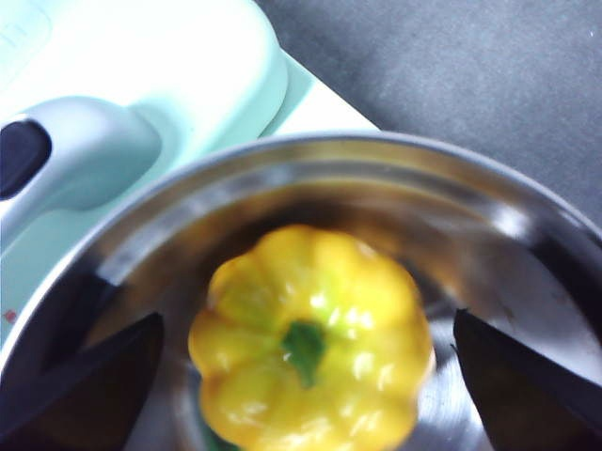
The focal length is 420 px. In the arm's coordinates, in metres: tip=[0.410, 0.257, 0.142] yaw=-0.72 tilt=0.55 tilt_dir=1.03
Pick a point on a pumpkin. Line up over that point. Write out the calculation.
Pumpkin: at (310, 341)
Where the gripper would land: (311, 325)
Gap right in the image ≈ 0.000 m
Gap up in the image ≈ -0.004 m
Image right, in the arm's axes = (cos(yaw), sin(yaw)) = (cos(-0.72), sin(-0.72)) = (0.752, -0.659)
Image up, in the arm's axes = (-sin(yaw), cos(yaw)) = (0.659, 0.752)
Move = gap right · image right + gap up · image up = 0.000 · (0.752, -0.659) + (-0.004) · (0.659, 0.752) = (-0.003, -0.003) m
New position = tip + move = (0.410, 0.257) + (-0.003, -0.003) = (0.407, 0.254) m
Distance to move = √((-0.003)² + (-0.003)²) = 0.004 m
Lined up already (within 0.02 m)? 0.004 < 0.02, so yes
